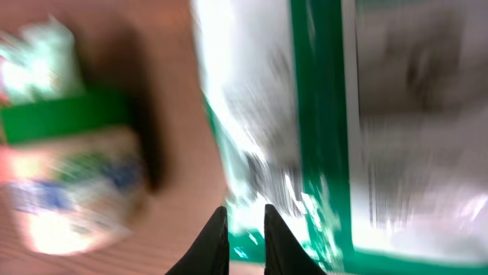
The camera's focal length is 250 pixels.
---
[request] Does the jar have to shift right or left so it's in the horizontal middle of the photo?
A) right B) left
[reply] A
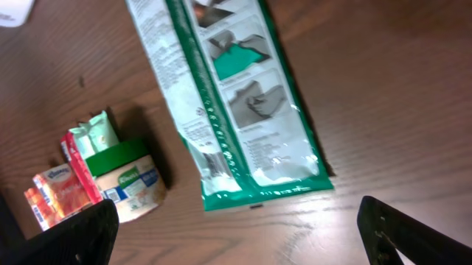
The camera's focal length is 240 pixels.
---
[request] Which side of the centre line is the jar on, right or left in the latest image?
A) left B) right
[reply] A
